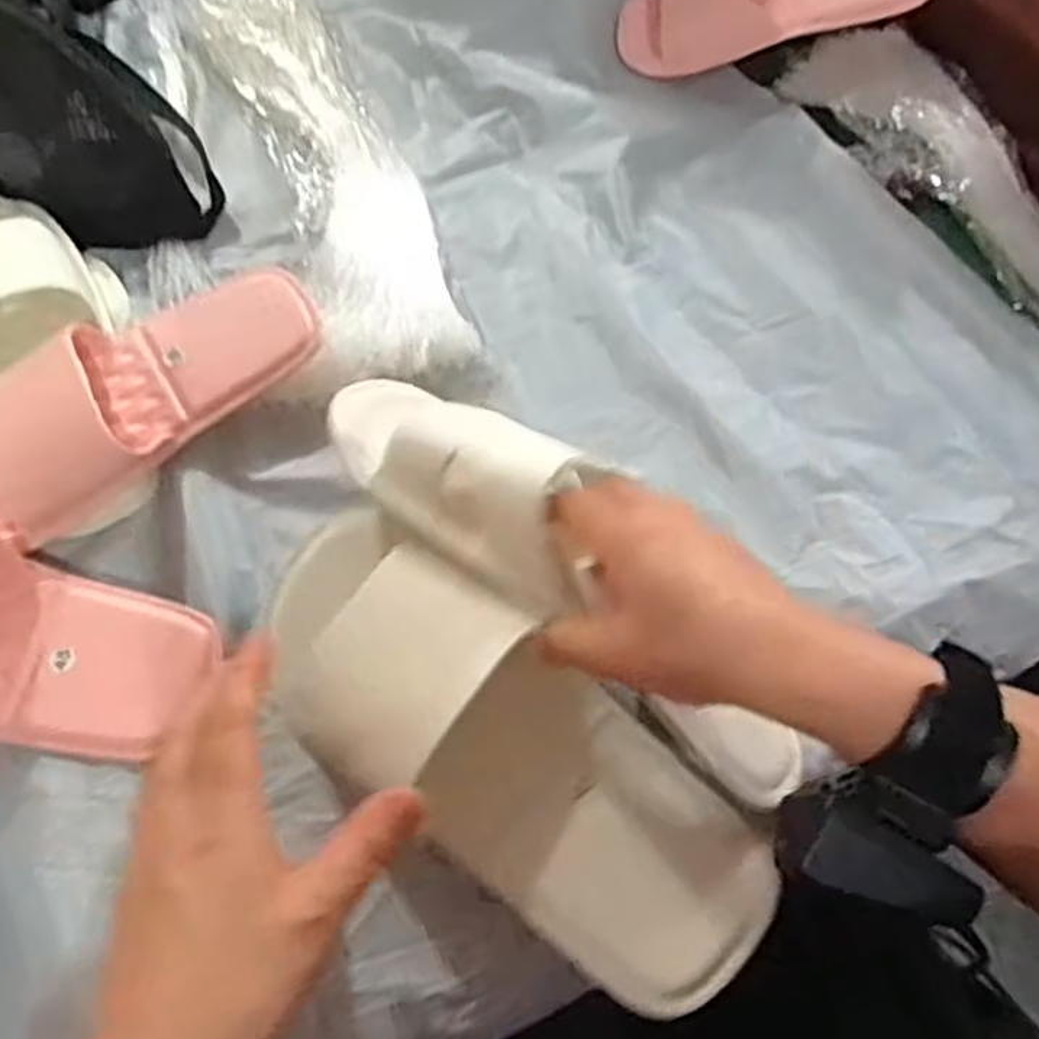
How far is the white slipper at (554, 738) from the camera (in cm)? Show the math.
Edge pixels: (286, 579), (752, 954)
Actual span across the line of sight ≈ 27.0 cm
Span in the image = √((752 - 286)² + (954 - 579)²) = 598 px
Focal length ≈ 940 px
Depth = focal length × actual span / span in the image = 940 × 27.0 / 598 = 42.4 cm
